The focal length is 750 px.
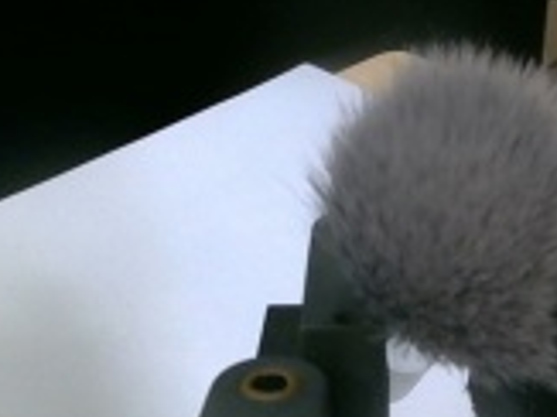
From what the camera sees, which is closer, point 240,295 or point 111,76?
point 240,295

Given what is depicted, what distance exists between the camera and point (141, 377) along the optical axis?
1.388 ft

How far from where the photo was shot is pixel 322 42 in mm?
1101

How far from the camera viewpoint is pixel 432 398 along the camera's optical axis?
1.192ft

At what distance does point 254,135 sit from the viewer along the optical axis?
622 millimetres

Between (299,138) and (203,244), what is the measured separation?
13.8 cm

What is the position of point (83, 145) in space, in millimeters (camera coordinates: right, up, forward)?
(-234, 77, 937)

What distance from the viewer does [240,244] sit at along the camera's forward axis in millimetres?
503

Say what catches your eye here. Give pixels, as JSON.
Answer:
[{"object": "fluffy grey brush", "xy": [463, 206]}]

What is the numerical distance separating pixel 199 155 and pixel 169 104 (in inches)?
15.47

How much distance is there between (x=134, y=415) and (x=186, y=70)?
0.650 m

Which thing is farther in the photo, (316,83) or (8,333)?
(316,83)

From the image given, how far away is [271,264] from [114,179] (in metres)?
0.194

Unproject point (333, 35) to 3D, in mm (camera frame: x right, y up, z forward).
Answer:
(84, 257, 1109)

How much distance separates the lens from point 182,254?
1.667 ft

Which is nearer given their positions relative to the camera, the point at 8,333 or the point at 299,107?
the point at 8,333

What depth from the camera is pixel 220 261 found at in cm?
49.2

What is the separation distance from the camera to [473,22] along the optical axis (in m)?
1.290
